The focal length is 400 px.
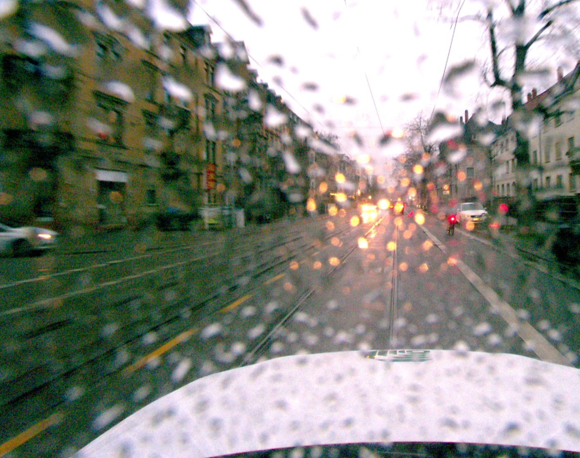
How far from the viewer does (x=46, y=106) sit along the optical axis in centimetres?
2745

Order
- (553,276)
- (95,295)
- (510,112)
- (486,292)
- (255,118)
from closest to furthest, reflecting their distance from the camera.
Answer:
(486,292) → (553,276) → (95,295) → (510,112) → (255,118)

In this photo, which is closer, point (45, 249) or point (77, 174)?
point (45, 249)

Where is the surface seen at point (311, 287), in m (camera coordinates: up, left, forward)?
(-1.10, -0.49, 8.03)

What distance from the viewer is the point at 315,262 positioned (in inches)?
452

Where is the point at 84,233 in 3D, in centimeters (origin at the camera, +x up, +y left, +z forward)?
(-10, 1047, 2535)

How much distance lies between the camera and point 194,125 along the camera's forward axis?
3716cm

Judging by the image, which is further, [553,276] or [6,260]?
[6,260]

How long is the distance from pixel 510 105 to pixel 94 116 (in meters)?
22.7

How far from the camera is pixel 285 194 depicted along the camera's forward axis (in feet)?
200

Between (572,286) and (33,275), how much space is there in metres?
12.9

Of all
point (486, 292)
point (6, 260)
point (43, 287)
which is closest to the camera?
point (486, 292)

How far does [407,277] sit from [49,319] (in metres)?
6.03

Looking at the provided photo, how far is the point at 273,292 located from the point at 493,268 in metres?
4.98

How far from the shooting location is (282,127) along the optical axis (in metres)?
62.6

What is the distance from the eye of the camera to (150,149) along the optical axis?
31.9 meters

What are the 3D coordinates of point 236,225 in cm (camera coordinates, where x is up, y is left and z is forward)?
(28, 324, 2955)

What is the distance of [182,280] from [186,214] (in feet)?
75.4

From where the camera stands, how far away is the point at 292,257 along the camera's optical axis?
41.8 feet

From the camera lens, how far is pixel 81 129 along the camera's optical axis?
25.1 metres

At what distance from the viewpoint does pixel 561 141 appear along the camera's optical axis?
3065cm

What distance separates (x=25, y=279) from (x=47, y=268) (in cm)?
281

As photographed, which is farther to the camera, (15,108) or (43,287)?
(15,108)
